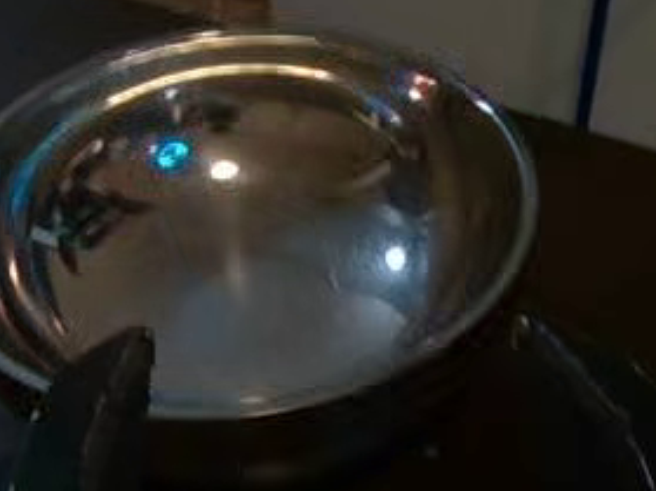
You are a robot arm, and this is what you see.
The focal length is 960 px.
Figure out whether the point at (534, 327) or the point at (480, 167) is nearer the camera.
Answer:
point at (534, 327)
How far back from the lens is the point at (337, 351)? Give it in millimetres.
Answer:
276
Now find how far the point at (337, 351) is from the point at (480, 167). Give it in millimetres.
Answer:
69
Give me the depth of the point at (1, 276). Give it in millimetres.
Answer:
273
How far back from the lens is the point at (158, 299)? Give it in millimetres.
Answer:
294
Report the depth value at the point at (389, 222). Give it in millimetres.
Answer:
306
